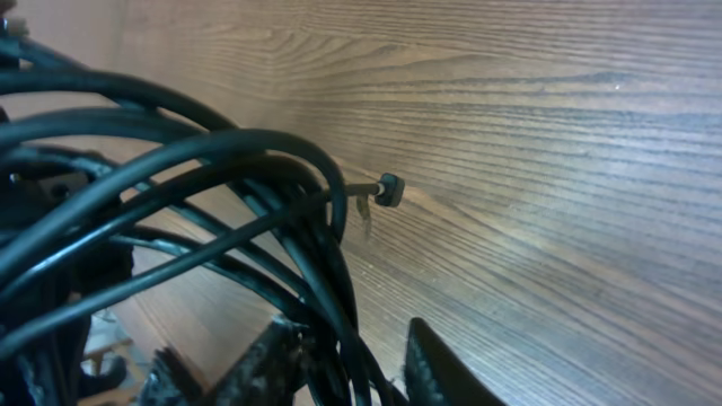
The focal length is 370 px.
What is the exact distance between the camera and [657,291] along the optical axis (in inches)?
8.79

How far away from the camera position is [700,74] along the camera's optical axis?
216mm

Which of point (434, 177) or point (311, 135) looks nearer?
point (434, 177)

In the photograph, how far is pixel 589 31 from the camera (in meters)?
0.250

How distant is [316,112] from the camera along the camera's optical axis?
1.307 ft

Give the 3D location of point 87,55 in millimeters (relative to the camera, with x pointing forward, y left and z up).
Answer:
(722, 539, 290)

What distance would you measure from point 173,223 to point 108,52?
1.421 ft

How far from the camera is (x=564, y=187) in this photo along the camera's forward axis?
0.255 metres

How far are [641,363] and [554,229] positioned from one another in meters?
0.095

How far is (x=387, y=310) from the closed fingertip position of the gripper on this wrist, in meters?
0.252

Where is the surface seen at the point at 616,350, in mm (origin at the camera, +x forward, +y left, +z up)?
(234, -167, -96)

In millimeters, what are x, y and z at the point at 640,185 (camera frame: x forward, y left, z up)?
(230, -179, 10)

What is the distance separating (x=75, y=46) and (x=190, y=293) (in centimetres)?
56.9

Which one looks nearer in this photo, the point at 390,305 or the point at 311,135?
the point at 390,305

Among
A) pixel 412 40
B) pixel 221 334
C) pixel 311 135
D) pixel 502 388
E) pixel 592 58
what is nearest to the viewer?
pixel 592 58

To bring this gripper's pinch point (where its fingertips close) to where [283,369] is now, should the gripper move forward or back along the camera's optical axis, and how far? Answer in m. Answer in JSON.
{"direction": "back", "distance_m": 0.023}

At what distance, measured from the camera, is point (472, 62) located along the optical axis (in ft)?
0.978

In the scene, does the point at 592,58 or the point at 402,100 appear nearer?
the point at 592,58

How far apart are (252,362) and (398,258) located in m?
0.270

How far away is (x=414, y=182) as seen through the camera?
0.325 metres

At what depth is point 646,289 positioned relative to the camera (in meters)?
0.226

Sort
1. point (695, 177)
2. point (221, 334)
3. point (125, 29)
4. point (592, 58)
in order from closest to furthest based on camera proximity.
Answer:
point (695, 177)
point (592, 58)
point (221, 334)
point (125, 29)

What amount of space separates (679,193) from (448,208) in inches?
5.79

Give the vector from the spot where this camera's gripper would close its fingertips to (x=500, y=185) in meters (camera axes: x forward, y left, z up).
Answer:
(0.186, -0.110, 0.047)

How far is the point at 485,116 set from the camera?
0.951ft

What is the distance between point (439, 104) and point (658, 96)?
0.148m

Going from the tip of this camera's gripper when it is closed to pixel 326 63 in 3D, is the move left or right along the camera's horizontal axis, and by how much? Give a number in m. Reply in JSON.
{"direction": "left", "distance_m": 0.033}
